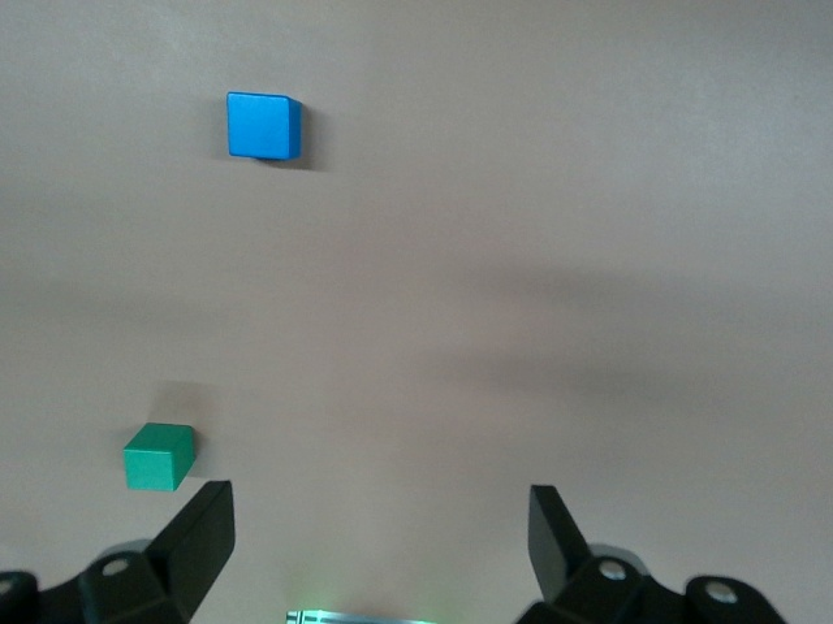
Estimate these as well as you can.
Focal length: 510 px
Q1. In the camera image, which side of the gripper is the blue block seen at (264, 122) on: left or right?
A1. Left.

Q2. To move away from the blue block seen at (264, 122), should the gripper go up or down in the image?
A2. Down.

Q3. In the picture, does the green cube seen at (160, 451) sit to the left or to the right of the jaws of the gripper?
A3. Left.

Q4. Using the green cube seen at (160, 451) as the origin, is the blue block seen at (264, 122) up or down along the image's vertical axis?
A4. Up.

